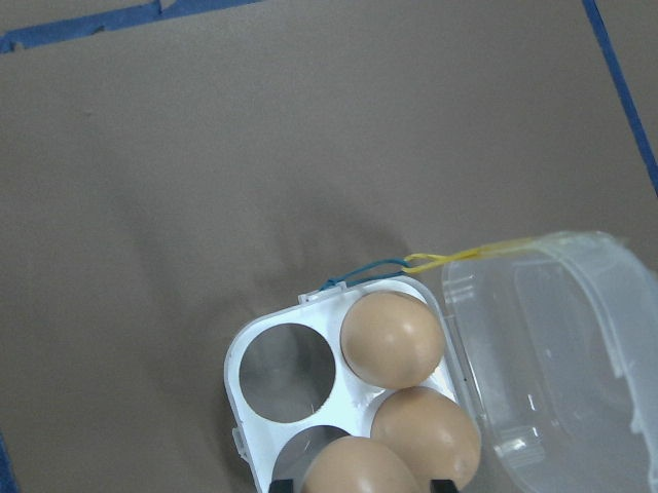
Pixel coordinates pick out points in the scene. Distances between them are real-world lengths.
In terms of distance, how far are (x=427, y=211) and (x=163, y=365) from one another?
15.6cm

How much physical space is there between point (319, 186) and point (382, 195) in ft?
0.116

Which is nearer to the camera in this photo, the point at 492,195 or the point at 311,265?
the point at 311,265

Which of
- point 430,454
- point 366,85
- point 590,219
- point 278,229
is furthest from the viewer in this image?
point 590,219

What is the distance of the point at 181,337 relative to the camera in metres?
0.224

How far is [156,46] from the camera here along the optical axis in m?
0.234

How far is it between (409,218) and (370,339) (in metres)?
0.086

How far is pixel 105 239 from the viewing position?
220mm

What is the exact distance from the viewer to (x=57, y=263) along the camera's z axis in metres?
0.213

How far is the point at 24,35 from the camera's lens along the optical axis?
8.62 inches

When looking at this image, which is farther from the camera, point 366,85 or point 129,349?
point 366,85

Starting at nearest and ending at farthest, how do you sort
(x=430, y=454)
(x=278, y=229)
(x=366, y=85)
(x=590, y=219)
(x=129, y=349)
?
(x=430, y=454)
(x=129, y=349)
(x=278, y=229)
(x=366, y=85)
(x=590, y=219)

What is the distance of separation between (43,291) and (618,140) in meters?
0.336

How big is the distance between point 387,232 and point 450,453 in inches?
4.43

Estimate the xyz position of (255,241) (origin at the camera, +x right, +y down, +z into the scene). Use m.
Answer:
(-0.037, -0.004, 0.237)

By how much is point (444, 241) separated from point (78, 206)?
18.5 centimetres

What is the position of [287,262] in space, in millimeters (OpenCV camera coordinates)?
(-21, 7, 240)

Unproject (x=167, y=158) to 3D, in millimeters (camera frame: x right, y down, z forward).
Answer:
(-78, -44, 230)

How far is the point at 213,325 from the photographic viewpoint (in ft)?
0.748

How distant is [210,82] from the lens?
0.240 meters

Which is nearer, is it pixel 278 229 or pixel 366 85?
pixel 278 229

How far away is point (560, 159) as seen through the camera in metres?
0.291

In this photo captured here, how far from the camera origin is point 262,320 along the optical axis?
0.204 m
